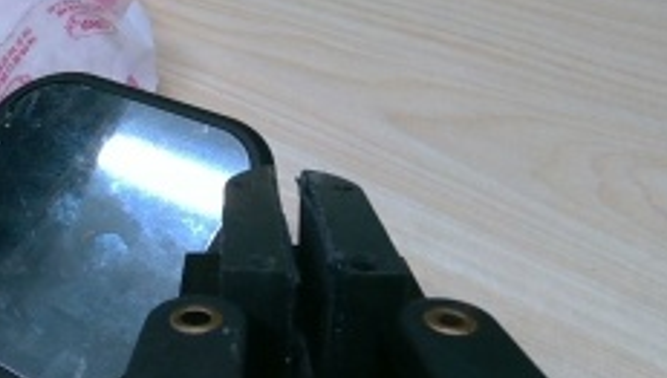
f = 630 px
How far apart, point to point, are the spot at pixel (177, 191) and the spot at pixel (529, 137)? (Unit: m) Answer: It's about 0.162 meters.
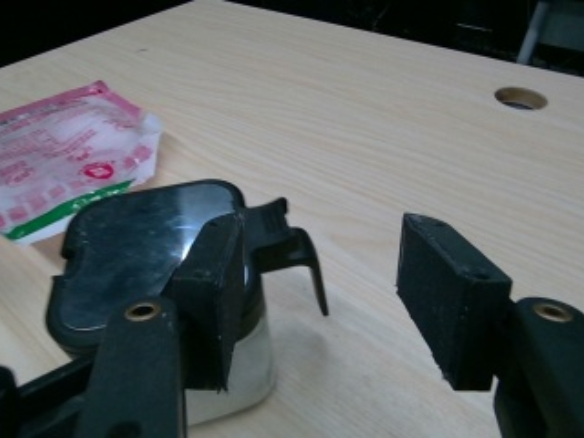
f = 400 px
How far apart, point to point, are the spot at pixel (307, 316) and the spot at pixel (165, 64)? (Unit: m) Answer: It's about 0.393 meters.
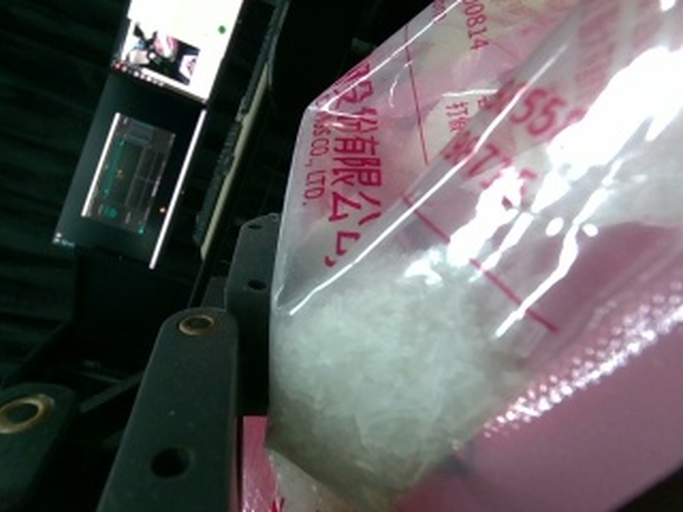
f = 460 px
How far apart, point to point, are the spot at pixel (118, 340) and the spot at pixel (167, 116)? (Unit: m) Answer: It's about 0.790 meters.
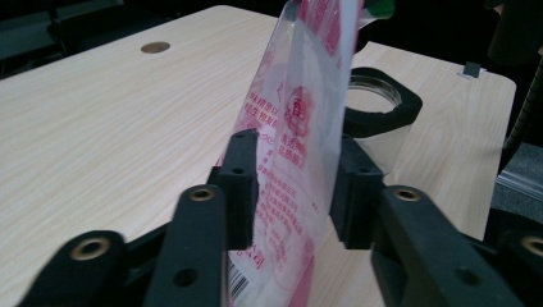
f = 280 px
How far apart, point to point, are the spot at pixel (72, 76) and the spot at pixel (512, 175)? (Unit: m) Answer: It's about 1.420 meters.
